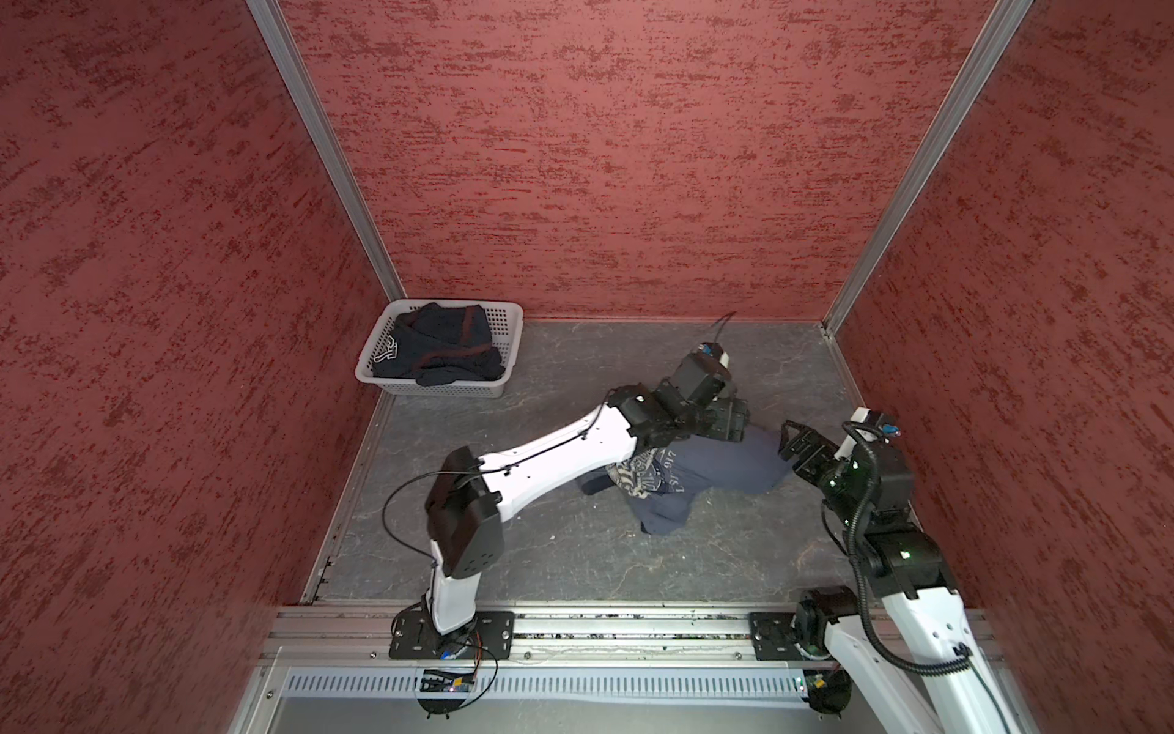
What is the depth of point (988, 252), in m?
0.780
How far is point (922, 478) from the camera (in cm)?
92.9
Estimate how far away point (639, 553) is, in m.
0.847
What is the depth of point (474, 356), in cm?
109.8
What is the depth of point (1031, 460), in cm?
69.7
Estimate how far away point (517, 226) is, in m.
1.034
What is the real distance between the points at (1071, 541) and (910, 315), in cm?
49.3
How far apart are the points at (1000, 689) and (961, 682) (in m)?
0.035
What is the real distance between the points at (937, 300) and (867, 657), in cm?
68.8
